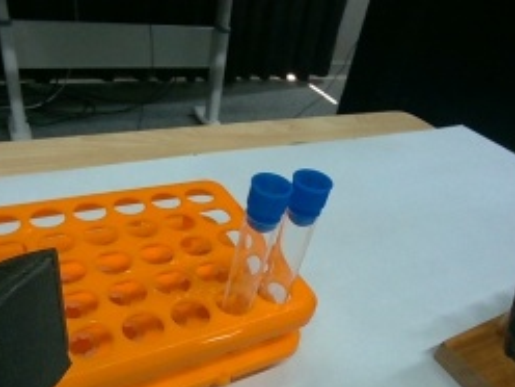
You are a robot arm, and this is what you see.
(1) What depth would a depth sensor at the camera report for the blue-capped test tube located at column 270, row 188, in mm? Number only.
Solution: 174
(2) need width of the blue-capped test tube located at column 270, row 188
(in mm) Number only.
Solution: 15
